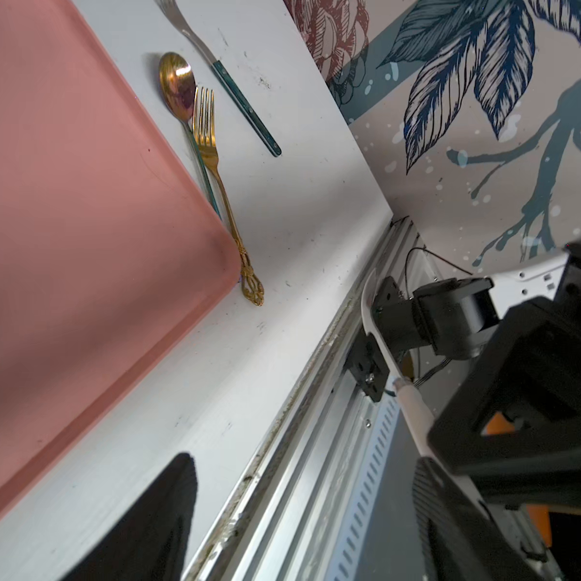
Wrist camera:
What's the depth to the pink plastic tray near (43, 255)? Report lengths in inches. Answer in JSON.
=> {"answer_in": 8.0}
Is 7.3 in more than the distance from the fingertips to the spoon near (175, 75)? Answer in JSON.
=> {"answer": false}
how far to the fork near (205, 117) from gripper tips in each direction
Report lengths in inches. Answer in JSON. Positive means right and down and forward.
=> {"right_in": -4.1, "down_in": -3.1, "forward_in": 12.1}
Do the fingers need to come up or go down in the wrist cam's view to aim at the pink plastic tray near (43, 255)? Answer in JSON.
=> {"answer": "up"}
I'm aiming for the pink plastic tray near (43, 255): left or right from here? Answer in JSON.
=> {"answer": "left"}
